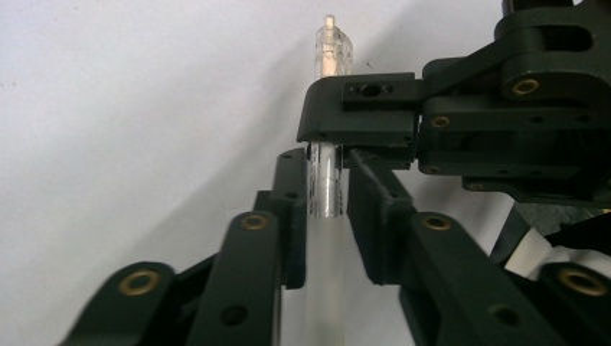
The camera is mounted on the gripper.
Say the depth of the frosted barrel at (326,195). Roughly 0.095 metres
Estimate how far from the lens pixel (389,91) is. Roughly 0.088 metres
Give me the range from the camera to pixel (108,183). Roughly 0.126 metres
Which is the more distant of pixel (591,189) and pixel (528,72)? Pixel (591,189)
